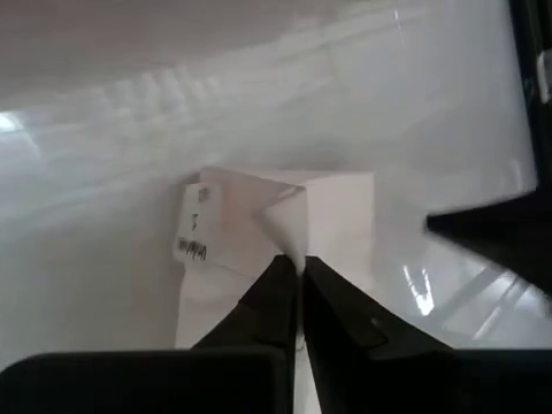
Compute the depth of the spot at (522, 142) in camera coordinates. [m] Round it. 0.43 m
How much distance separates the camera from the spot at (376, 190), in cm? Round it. 30 cm
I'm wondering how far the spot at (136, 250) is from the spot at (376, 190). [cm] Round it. 19 cm
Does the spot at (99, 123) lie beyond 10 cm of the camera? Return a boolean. True
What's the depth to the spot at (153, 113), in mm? 191 mm
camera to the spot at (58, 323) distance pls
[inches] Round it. 7 in
